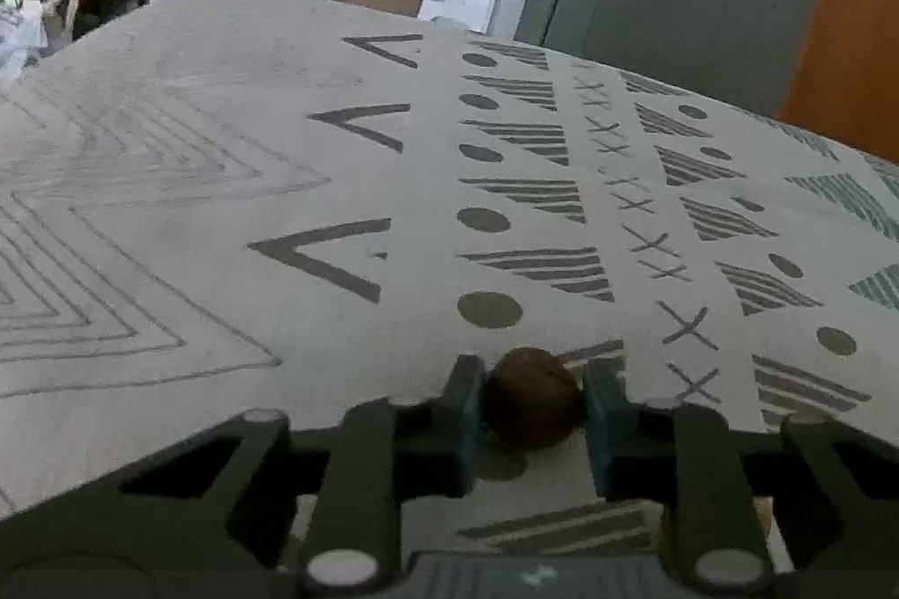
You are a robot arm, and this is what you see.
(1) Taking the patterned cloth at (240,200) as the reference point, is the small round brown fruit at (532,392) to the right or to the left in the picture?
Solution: right
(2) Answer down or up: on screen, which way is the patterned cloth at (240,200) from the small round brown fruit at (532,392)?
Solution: up
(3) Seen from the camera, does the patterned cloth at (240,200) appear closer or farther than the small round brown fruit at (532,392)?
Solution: farther
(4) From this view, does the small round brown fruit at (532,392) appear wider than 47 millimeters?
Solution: no
